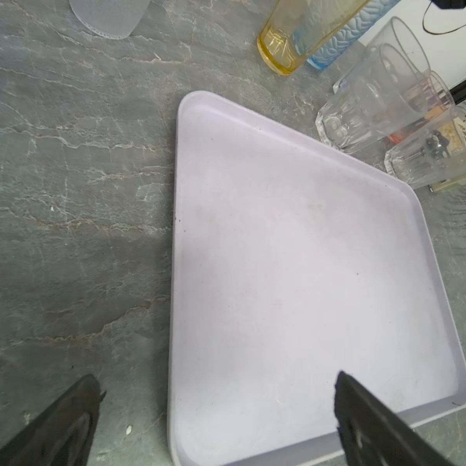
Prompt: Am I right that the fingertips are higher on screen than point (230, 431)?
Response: Yes

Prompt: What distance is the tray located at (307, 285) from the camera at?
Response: 0.240 m

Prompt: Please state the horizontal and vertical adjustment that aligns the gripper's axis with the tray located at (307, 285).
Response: 0.084 m right, 0.057 m down

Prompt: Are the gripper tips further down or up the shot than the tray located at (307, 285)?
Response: Down

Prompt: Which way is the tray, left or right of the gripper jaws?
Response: Right

